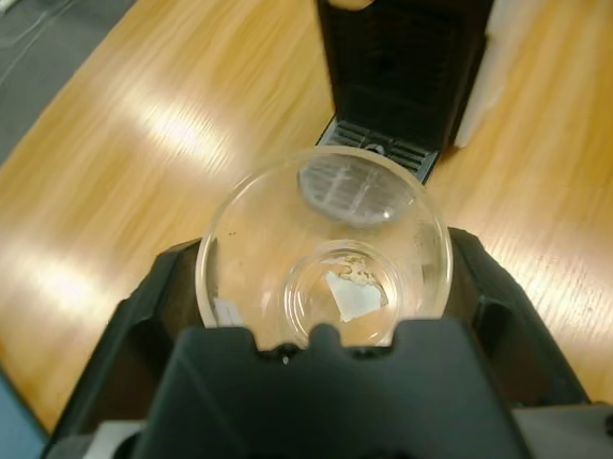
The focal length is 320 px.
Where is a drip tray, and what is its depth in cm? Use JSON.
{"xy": [416, 158], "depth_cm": 21.8}
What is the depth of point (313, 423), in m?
0.045
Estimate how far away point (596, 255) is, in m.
0.203
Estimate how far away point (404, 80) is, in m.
0.181
